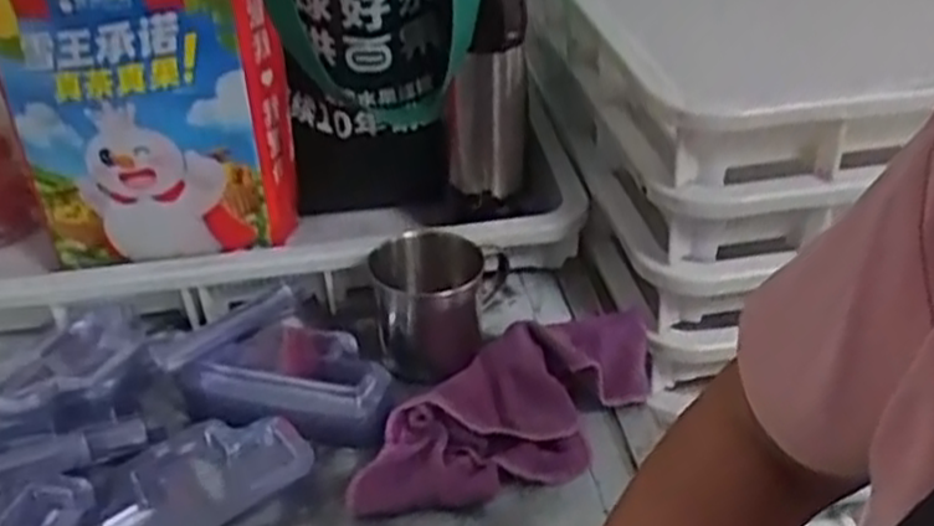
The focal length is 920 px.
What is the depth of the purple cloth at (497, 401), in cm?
60.2
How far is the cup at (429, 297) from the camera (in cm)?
66.9
